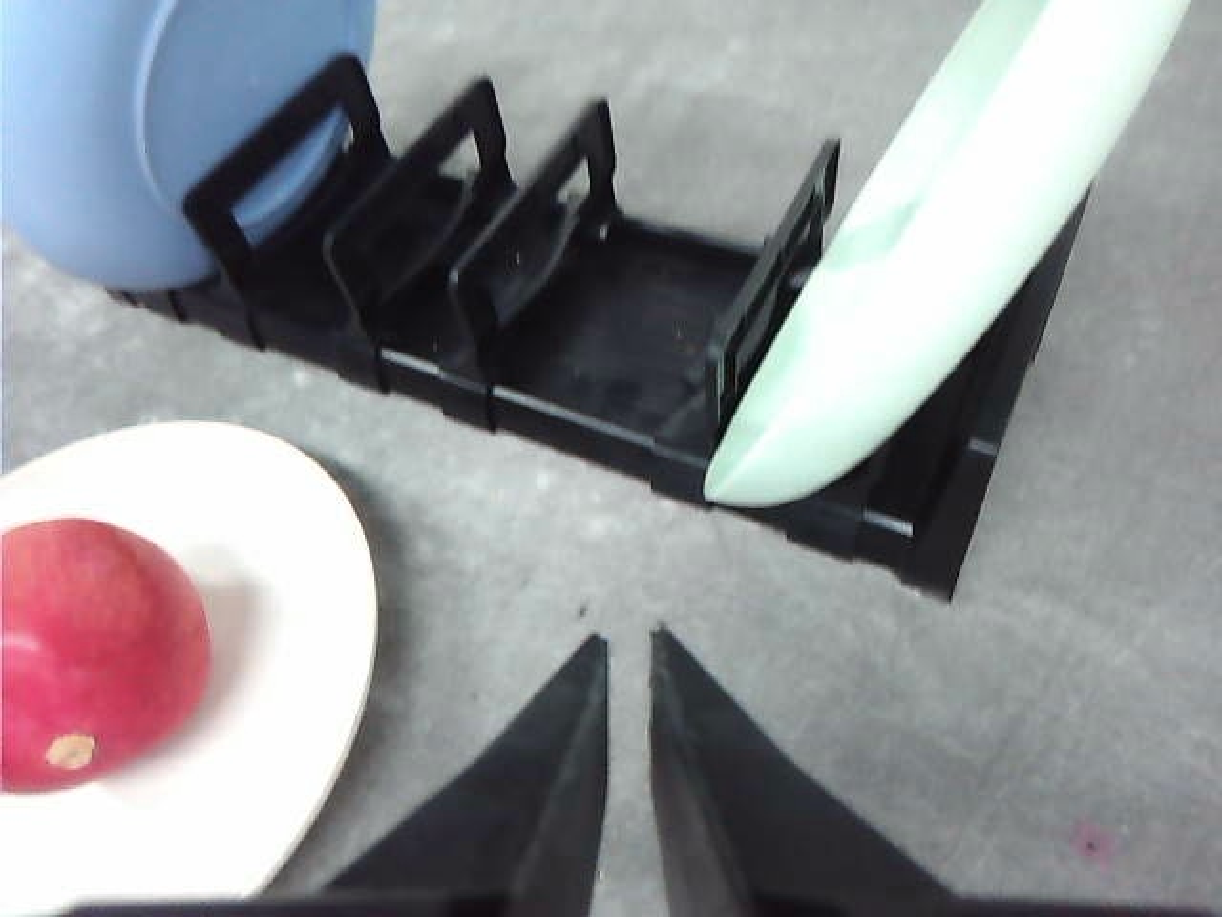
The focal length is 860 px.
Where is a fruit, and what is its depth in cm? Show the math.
Position in the image: (104, 625)
Edge pixels: (105, 524), (105, 772)
Apparent size = 772 - 524 = 248 px
Real size ≈ 7.1 cm
Depth = focal length * real size / apparent size = 860 * 7.1 / 248 = 24.6 cm
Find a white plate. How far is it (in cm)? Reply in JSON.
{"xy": [205, 816], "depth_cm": 26.5}
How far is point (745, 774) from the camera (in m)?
0.085
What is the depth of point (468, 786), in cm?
8.3
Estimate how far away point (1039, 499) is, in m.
0.285
